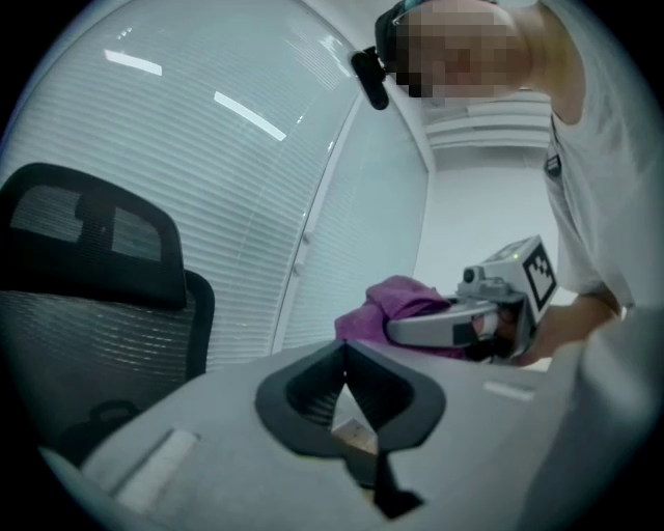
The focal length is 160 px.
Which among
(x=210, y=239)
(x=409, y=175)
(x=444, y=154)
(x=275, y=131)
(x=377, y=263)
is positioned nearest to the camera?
(x=210, y=239)

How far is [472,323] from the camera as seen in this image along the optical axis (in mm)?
96

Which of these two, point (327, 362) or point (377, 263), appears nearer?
point (327, 362)

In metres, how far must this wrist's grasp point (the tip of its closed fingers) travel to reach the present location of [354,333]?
0.018

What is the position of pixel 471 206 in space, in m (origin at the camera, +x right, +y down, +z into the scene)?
(1.352, -0.575, 1.222)

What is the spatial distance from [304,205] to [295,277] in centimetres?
24.2

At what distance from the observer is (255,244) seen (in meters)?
0.415

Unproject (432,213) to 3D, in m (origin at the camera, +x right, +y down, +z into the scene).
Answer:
(0.989, -0.529, 1.425)

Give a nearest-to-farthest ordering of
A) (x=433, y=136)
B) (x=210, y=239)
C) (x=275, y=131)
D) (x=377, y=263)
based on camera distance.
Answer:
1. (x=210, y=239)
2. (x=275, y=131)
3. (x=377, y=263)
4. (x=433, y=136)

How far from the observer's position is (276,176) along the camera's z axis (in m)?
0.419

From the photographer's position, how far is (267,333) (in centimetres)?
47.1

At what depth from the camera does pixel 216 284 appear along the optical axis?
0.353 meters

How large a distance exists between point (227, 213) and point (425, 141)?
1.903 meters

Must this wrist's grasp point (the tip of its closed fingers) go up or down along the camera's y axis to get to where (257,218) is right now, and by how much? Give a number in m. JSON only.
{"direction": "up", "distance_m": 0.184}

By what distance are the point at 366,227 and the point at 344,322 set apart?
67.1 cm

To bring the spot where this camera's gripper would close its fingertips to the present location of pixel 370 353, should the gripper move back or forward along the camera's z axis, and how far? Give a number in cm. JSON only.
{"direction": "back", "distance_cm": 2.3}

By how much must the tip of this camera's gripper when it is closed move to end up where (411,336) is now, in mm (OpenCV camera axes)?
(53, 6, 4)

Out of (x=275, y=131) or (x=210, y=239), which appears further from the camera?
(x=275, y=131)

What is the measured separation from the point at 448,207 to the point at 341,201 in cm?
138.9

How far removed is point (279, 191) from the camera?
0.435m

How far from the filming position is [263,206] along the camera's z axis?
411 mm

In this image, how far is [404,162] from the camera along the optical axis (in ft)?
3.155

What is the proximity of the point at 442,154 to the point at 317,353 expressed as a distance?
99.70 inches

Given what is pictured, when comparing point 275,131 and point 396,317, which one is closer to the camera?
point 396,317

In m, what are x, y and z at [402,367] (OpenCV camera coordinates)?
(0.032, 0.050, 0.064)

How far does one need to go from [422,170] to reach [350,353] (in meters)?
1.701

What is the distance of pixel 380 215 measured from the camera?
817 millimetres
